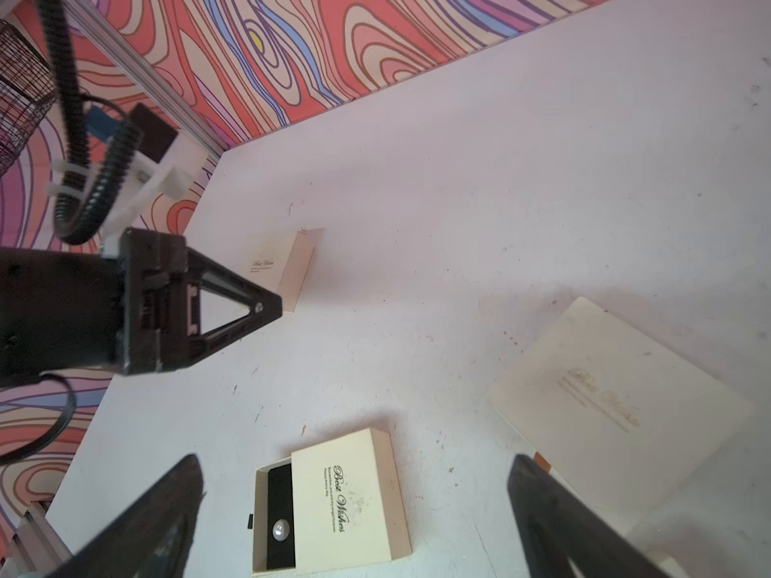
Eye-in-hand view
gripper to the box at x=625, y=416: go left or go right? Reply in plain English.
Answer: The answer is right.
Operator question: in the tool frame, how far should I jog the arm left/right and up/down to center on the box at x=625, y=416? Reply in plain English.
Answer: Go 15.2cm to the right and 5.4cm down.
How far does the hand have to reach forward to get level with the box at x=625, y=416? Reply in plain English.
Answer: 7.2cm.
